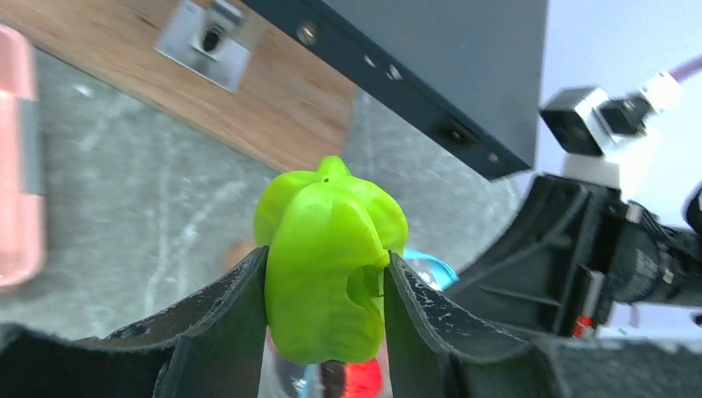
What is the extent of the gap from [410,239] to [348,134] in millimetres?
190

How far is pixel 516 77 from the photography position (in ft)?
1.106

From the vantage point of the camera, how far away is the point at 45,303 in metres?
0.338

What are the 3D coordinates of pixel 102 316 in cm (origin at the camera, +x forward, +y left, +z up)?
(35.8, 22.6, -10.7)

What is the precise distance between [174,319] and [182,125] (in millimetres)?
436

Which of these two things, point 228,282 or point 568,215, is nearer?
point 228,282

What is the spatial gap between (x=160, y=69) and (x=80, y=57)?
78mm

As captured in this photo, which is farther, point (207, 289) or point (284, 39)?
point (284, 39)

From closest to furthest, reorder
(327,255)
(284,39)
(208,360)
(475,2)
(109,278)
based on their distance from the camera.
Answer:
(208,360) < (327,255) < (475,2) < (109,278) < (284,39)

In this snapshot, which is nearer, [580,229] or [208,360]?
[208,360]

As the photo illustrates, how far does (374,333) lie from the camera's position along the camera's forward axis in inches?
5.57

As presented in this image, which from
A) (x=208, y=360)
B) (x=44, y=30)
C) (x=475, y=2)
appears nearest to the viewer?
(x=208, y=360)

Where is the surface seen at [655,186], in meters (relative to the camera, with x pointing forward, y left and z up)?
(0.714, -0.539, 0.021)

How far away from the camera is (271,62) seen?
572mm

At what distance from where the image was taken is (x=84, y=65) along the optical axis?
41.8 centimetres

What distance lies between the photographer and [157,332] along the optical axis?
0.072 meters

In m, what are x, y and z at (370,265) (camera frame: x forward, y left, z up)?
(0.134, -0.006, -0.022)

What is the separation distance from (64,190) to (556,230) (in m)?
0.418

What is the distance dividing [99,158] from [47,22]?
14.8 cm

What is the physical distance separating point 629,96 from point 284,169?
1.237 ft

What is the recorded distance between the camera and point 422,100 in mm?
284

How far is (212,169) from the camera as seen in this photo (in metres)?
0.476

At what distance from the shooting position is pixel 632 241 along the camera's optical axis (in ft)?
0.792
